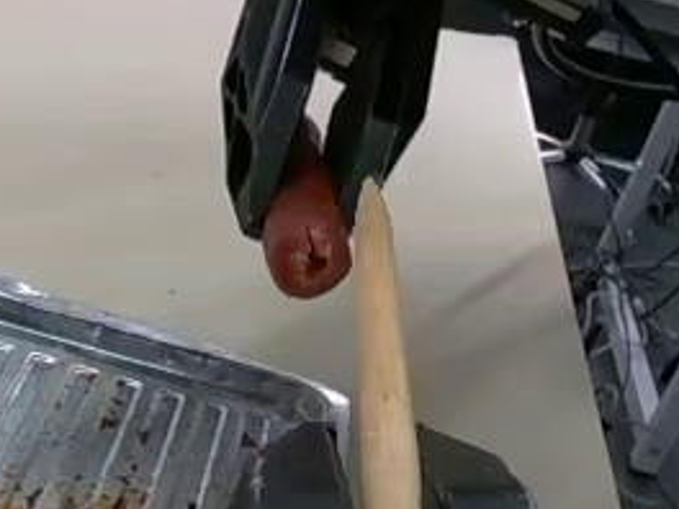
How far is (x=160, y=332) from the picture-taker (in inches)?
12.19

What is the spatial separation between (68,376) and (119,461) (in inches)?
1.50

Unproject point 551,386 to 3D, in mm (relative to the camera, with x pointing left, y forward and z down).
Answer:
(-74, 357, 47)

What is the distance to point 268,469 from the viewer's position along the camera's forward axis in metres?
0.078

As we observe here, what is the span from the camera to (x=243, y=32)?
21.8 cm

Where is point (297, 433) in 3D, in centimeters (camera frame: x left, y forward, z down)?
(0.4, 8.5, 1.5)

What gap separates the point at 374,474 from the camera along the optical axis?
7.9 centimetres

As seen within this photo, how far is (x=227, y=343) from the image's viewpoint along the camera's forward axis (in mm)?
326

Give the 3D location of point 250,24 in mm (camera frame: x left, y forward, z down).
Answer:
(19, 217, -47)

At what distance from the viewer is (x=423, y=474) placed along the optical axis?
81 mm

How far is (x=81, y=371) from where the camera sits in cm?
29.3

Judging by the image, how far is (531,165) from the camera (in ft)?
1.852

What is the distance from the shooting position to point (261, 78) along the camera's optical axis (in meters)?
0.205
